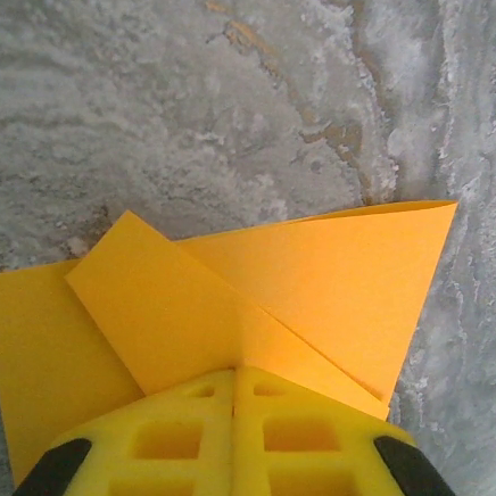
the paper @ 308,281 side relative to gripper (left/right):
right
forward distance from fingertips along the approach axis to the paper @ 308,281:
8 millimeters
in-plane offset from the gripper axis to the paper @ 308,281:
16 millimeters to the right; 23 millimeters up
